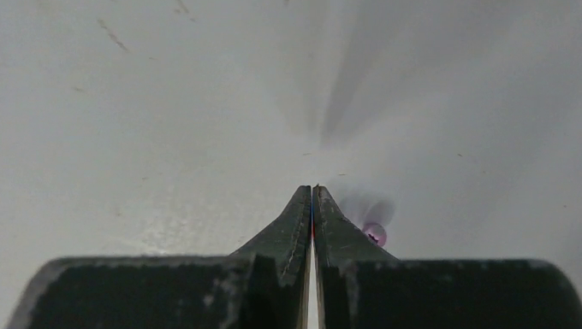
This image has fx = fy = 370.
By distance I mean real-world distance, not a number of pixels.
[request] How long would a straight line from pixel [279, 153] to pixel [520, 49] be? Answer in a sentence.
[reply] The distance is about 10.6 cm.
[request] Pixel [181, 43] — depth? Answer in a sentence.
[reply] The camera is 13.8 cm from pixel [181, 43].
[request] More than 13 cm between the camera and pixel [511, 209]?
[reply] Yes.
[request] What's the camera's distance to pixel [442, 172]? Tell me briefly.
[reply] Looks like 16.5 cm.
